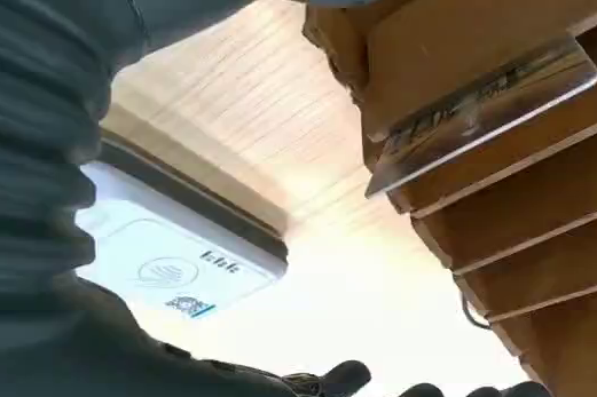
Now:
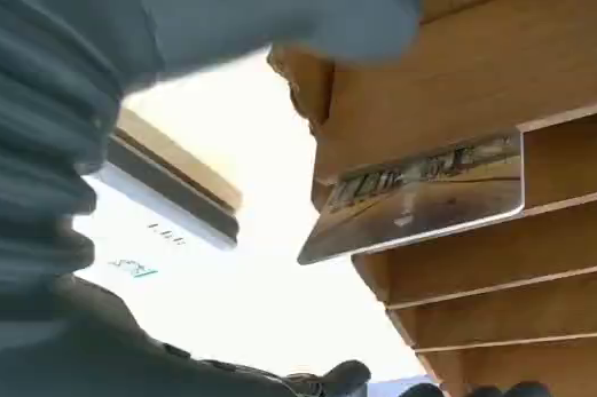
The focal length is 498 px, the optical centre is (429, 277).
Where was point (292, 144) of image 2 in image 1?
[329, 150]
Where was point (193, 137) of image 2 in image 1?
[233, 159]
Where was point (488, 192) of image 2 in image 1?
[556, 82]
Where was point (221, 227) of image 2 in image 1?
[269, 248]
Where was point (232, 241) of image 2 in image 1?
[282, 263]
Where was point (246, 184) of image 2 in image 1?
[289, 204]
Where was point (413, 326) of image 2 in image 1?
[482, 291]
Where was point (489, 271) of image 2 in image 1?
[557, 212]
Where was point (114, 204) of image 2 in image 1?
[167, 235]
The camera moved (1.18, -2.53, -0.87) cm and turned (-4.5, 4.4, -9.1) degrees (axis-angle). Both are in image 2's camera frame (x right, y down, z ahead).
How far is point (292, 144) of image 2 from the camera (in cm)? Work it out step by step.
Match in image 1: (329, 150)
Lens distortion: small
With the camera's turn undone = (329, 150) rotated by (4.5, -4.4, 9.1) degrees = (311, 87)
Shift in y = 87 - 144 = -57 px
Pixels from centre = 87 - 277 = -190 px
Depth = (focal length * move down - pixels from centre * move ahead) / shift = (498 * (-2.53) - (-190) * (-0.87)) / (-57) = (-1259.94 - 165.3) / (-57) = -1425.24 / (-57) = 25.0 cm
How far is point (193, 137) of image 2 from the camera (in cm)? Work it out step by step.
Match in image 1: (233, 159)
Lens distortion: small
With the camera's turn undone = (233, 159) rotated by (4.5, -4.4, 9.1) degrees = (208, 78)
Shift in y = 78 - 137 = -59 px
Pixels from centre = 78 - 277 = -199 px
Depth = (focal length * move down - pixels from centre * move ahead) / shift = (498 * (-2.53) - (-199) * (-0.87)) / (-59) = (-1259.94 - 173.13) / (-59) = -1433.07 / (-59) = 24.3 cm
